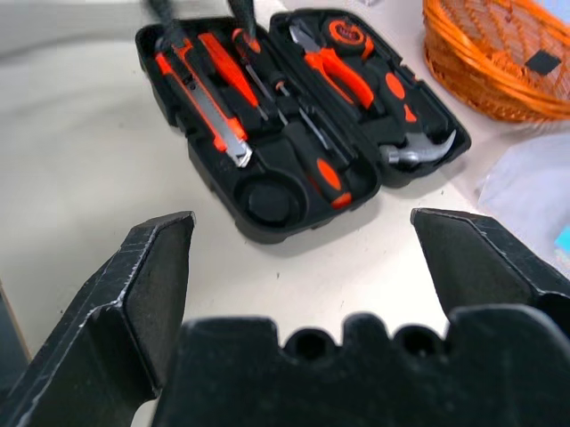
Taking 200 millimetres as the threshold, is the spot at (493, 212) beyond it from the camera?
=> yes
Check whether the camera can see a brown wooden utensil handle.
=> no
